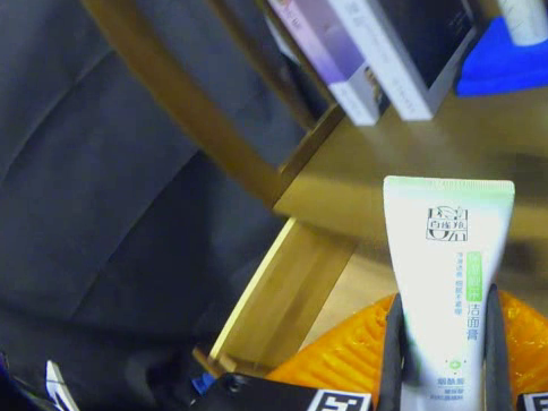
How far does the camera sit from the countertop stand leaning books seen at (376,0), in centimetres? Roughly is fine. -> 24 cm
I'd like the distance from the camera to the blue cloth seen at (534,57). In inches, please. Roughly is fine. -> 9 in
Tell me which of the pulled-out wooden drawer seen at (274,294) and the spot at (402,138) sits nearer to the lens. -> the spot at (402,138)
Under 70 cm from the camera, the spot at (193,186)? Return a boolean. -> false
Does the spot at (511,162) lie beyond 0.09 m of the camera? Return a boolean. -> true
